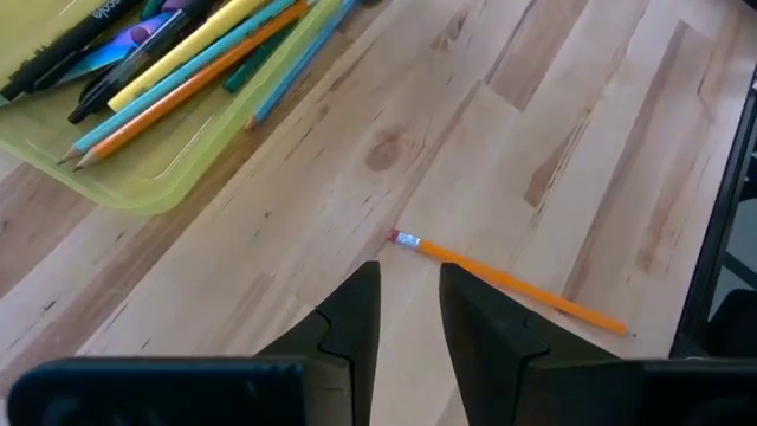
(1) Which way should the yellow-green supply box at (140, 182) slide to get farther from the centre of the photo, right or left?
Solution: left
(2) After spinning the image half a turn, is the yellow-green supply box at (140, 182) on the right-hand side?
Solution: yes
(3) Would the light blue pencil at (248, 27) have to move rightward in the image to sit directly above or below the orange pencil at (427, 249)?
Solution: yes
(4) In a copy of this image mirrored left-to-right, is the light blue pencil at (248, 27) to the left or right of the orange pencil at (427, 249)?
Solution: right
